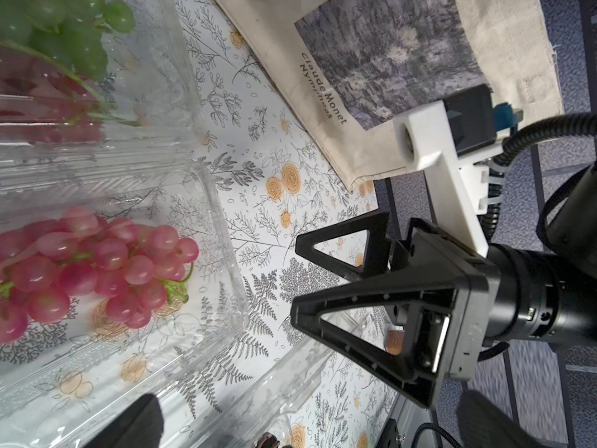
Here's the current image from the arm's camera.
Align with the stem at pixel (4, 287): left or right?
With the gripper as reference, the stem at pixel (4, 287) sits to the left.
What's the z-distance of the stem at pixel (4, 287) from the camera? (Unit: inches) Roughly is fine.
The camera is separated from the stem at pixel (4, 287) by 6 inches.
